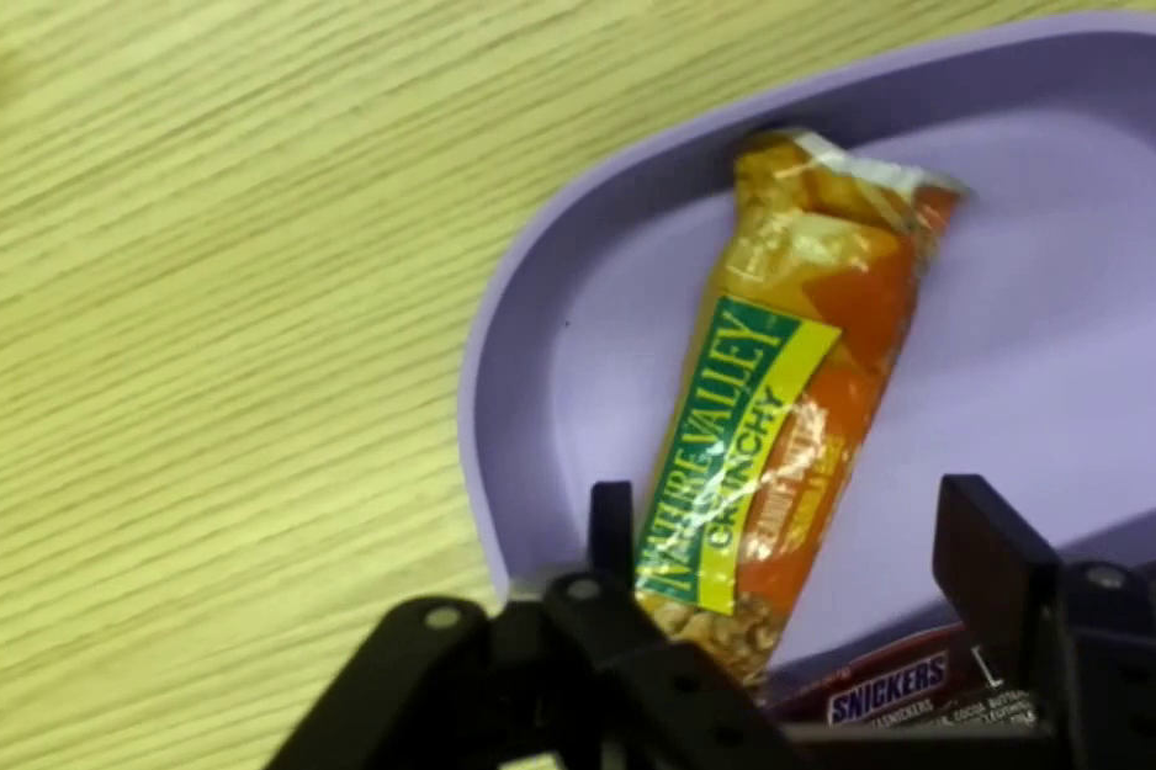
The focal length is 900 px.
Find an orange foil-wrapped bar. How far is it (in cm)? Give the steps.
Pixel: (842, 217)
Edge pixels: (685, 366), (863, 437)
Size in pixels = √((863 − 685)² + (437 − 366)²) = 192 px
Real size ≈ 3.9 cm
Distance from the camera = focal length × real size ÷ size in pixels = 900 × 3.9 ÷ 192 = 18.3 cm
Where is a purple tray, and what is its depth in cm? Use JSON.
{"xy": [1149, 365], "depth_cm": 20.3}
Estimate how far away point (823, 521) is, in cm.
18.9
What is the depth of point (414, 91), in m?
0.193
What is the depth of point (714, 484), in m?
0.185
